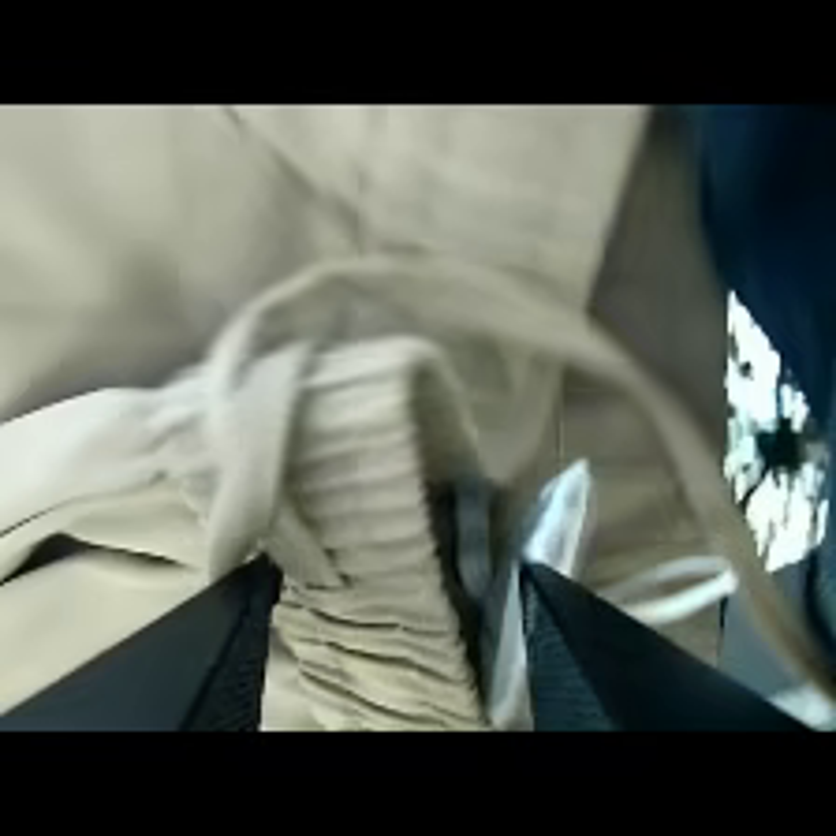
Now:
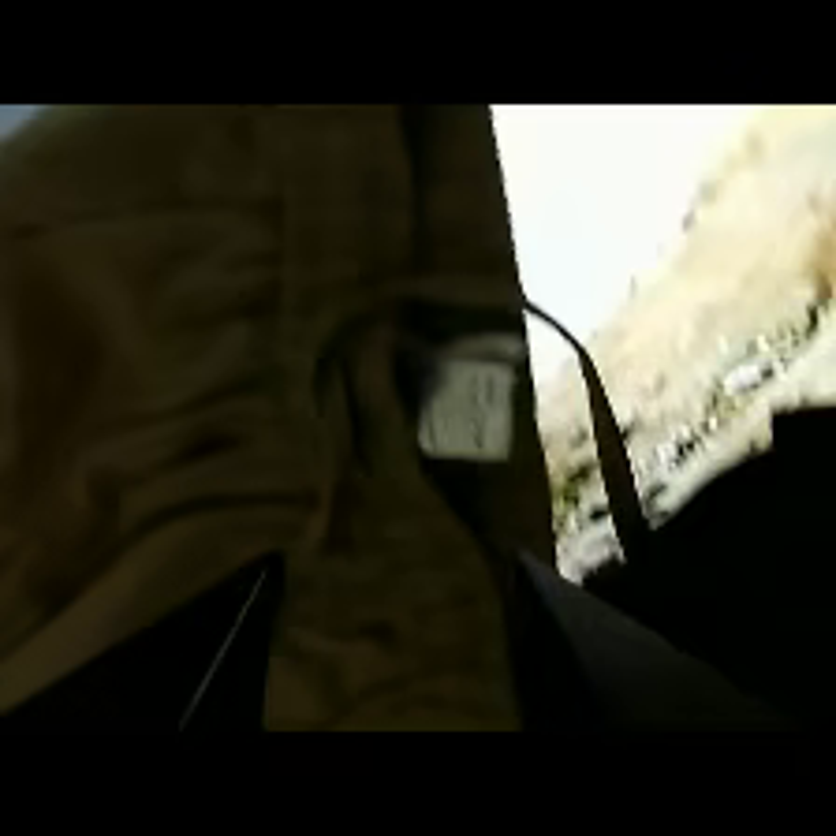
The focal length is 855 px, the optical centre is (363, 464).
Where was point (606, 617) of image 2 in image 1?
on the gripper
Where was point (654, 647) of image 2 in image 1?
on the gripper
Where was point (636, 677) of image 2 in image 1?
on the gripper
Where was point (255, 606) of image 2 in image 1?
on the gripper
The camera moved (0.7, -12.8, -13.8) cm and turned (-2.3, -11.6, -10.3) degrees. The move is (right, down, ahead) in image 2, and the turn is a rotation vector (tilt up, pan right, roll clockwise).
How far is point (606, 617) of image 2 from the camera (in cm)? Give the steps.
Same point in image 1: it moves with the camera, so can't triangulate
Depth by eye ≈ 13.6 cm
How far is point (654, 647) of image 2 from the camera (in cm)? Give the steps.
Same point in image 1: it moves with the camera, so can't triangulate
Depth by eye ≈ 12.5 cm
